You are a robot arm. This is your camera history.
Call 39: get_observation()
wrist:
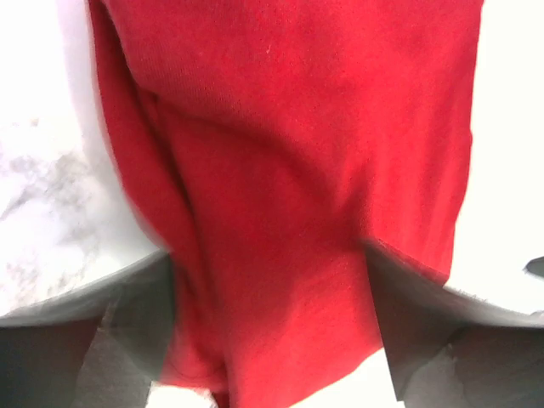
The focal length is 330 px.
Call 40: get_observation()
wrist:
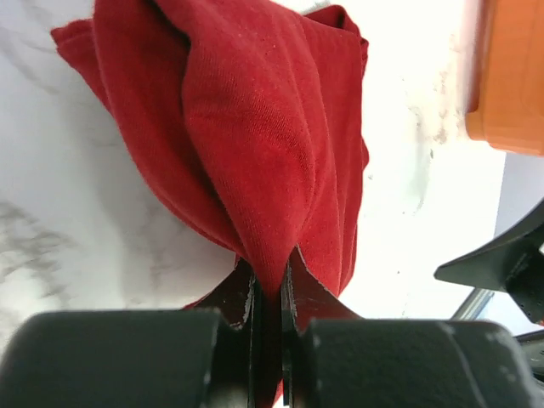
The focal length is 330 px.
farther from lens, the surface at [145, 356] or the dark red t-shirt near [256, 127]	The dark red t-shirt near [256, 127].
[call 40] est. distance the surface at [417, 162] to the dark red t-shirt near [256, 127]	12.3 in.
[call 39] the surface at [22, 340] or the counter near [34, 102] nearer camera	The surface at [22, 340].
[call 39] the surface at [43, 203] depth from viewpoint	4.5 in.
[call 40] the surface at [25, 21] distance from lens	5.2 in.
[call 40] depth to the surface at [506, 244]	11.5 in.
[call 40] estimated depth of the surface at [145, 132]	4.4 in.
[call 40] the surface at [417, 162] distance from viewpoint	14.8 in.
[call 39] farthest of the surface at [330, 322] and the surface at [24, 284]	The surface at [330, 322].
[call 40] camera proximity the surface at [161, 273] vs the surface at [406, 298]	The surface at [161, 273].
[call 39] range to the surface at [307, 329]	5.9 in.
